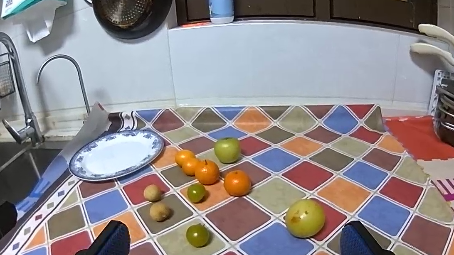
**Picture-wise, does getting the small yellow fruit seen at <153, 194> to the small green apple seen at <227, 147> require moving it down or up?**
up

**Horizontal direction for moving the glossy diamond-patterned cloth seen at <334, 155> to the small yellow fruit seen at <153, 194>? (left/right)**
left

**In this wrist-camera shot, is the small green apple to the right or the left of the glossy diamond-patterned cloth seen at <334, 155>?**
left

